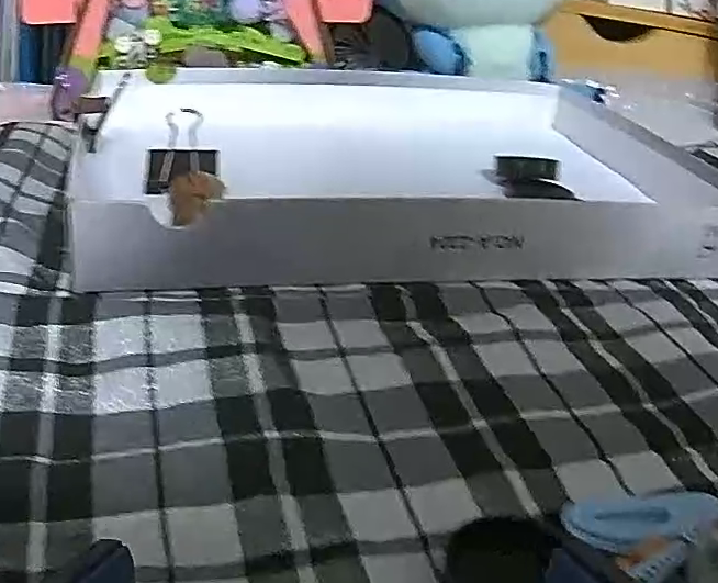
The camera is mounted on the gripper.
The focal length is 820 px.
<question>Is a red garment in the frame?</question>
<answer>nope</answer>
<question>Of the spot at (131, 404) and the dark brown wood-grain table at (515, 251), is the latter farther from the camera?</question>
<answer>not in the image</answer>
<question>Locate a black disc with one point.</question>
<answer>(501, 570)</answer>
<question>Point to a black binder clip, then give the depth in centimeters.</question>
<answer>(182, 164), 36.6 cm</answer>
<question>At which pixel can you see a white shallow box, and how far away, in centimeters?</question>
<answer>(418, 240), 29.7 cm</answer>
